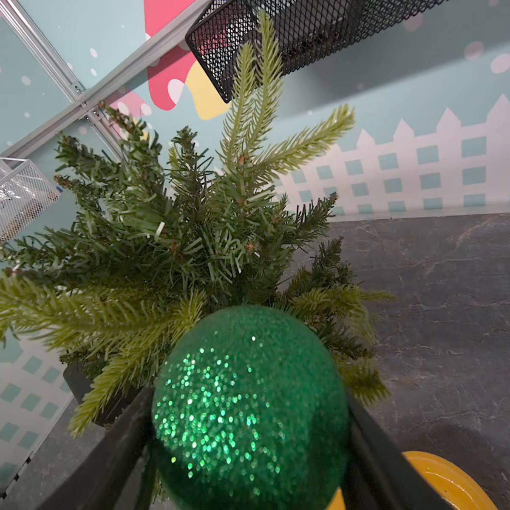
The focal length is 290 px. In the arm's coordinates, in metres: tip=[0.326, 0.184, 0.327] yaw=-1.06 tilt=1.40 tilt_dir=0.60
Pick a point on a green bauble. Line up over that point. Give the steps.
Green bauble: pixel (250, 404)
Where the gripper would land: (250, 410)
Gap right in the picture: about 0.012 m
Gap up in the picture: about -0.010 m (as if seen from straight overhead; perspective puts the point's pixel above the landing spot)
Picture right, in the arm's axes = (cos(yaw), sin(yaw)) = (cos(-1.06), sin(-1.06)) = (0.489, -0.872)
Picture up, in the arm's axes = (-sin(yaw), cos(yaw)) = (0.872, 0.489)
Move = gap right * picture right + gap up * picture up = 0.012 * (0.489, -0.872) + (-0.010) * (0.872, 0.489) = (-0.003, -0.015) m
New position = tip + move = (0.326, 0.184) + (-0.003, -0.015) = (0.323, 0.169) m
Length of the move = sqrt((-0.003)^2 + (-0.015)^2) = 0.015 m
Already lined up (within 0.02 m)? 0.015 < 0.02, so yes
